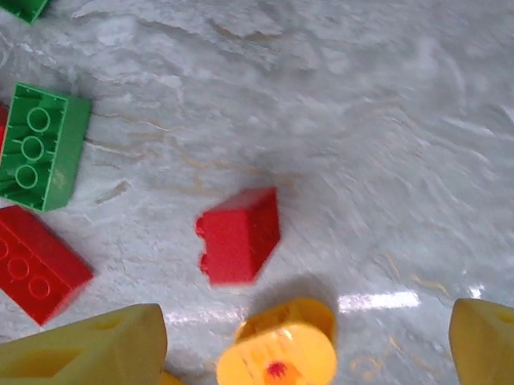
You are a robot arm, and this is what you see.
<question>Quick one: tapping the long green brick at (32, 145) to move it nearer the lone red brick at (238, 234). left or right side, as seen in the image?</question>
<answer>left</answer>
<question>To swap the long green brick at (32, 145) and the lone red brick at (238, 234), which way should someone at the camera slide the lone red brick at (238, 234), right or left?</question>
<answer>left</answer>
